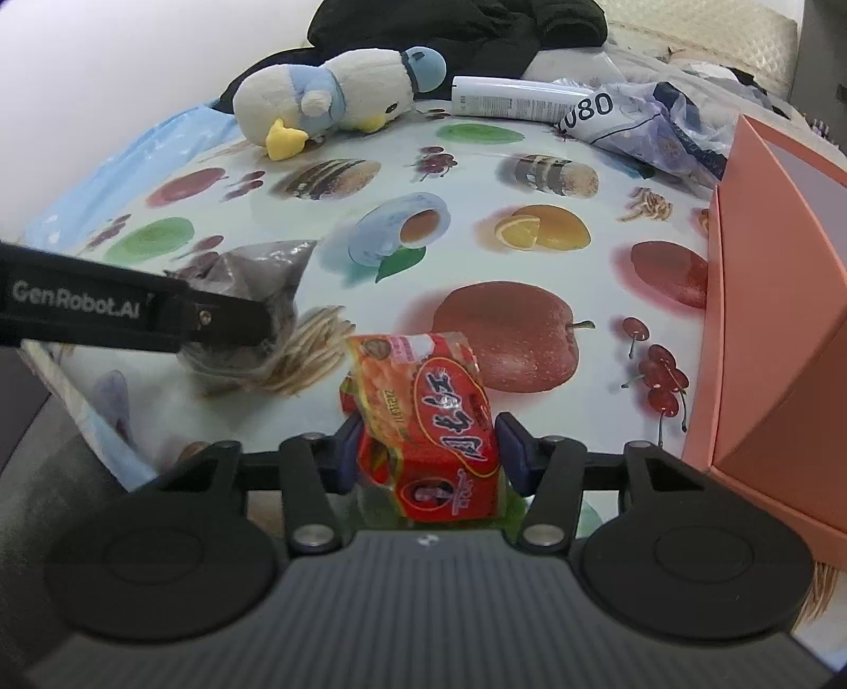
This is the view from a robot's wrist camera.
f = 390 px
Q1. Tell me the width of the red-orange snack packet at (x=422, y=400) in the real world. Answer in a sentence.
A1. The red-orange snack packet at (x=422, y=400) has a width of 4.2 centimeters.

Q2. ok so the salmon-pink box and the red-orange snack packet at (x=422, y=400), which one is further away from the camera in this shot
Answer in a sentence.
A2. Of the salmon-pink box and the red-orange snack packet at (x=422, y=400), the one sitting further away is the salmon-pink box.

Q3. What distance separates the small plush penguin from the camera? Answer in a sentence.
A3. The camera sees the small plush penguin at a depth of 35.6 centimeters.

